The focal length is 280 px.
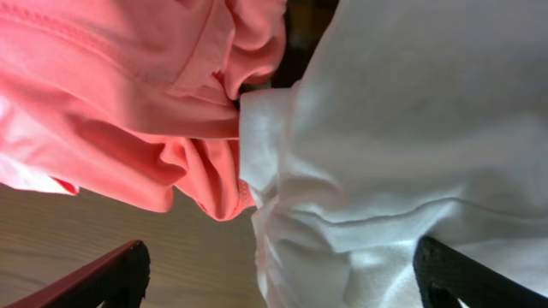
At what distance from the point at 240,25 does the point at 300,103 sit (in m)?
0.032

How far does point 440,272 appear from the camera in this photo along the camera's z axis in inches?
3.14

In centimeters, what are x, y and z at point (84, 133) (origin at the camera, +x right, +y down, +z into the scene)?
(-7.3, -0.8, 10.5)

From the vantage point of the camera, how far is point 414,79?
0.293 ft

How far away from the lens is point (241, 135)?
4.05 inches

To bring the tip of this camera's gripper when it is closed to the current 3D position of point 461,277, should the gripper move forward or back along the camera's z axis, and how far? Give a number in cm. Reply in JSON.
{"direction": "back", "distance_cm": 2.4}

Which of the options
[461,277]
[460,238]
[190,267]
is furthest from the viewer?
[190,267]

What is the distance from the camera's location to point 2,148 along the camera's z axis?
0.449 feet

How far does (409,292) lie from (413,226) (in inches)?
1.00

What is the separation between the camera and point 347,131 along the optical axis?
0.092m

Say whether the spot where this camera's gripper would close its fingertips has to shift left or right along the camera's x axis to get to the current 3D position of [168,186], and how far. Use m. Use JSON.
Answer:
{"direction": "left", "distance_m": 0.048}

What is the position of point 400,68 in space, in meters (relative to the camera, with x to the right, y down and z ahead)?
(0.040, -0.028, 0.089)

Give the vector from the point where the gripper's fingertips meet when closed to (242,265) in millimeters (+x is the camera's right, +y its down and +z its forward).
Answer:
(-23, 45, 100)

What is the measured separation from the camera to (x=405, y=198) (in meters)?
0.090

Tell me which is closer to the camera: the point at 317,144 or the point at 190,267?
the point at 317,144

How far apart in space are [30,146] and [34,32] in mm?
79

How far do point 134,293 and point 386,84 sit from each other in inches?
4.12

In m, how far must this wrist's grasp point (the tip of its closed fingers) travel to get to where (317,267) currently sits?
0.016

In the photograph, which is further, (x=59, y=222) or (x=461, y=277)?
(x=59, y=222)

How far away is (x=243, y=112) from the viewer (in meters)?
0.101

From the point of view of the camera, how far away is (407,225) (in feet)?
0.303

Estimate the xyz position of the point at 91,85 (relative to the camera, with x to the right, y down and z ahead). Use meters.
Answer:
(-0.056, -0.021, 0.083)

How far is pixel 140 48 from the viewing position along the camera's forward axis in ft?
0.247

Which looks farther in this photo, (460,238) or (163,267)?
(163,267)

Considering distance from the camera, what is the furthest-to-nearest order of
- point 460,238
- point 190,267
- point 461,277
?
point 190,267, point 460,238, point 461,277

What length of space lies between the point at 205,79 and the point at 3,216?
0.252 m
